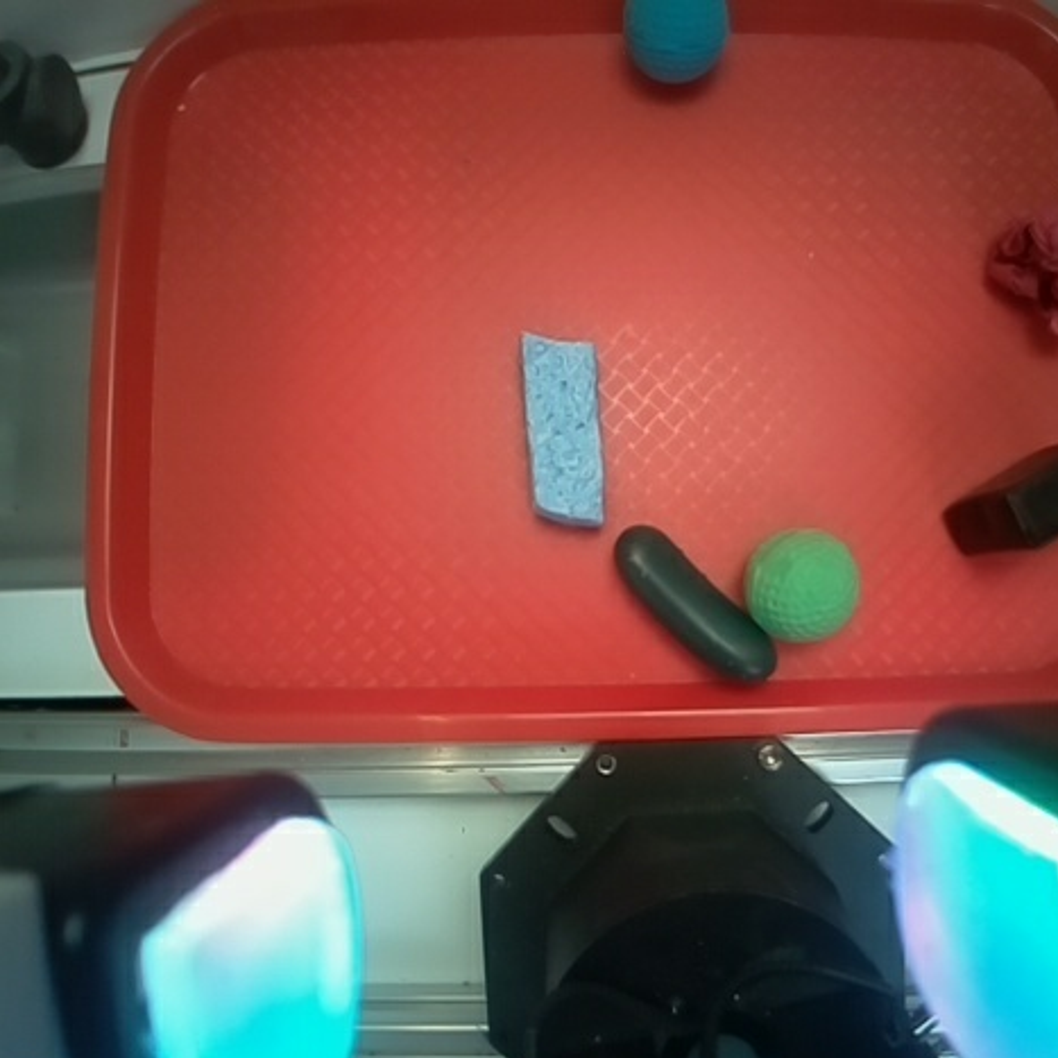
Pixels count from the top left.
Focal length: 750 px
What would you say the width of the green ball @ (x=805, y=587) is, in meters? 0.040 m
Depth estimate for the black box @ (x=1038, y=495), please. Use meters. 0.254 m
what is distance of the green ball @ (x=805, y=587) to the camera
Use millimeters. 258 mm
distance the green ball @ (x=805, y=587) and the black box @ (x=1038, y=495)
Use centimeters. 8.7 cm
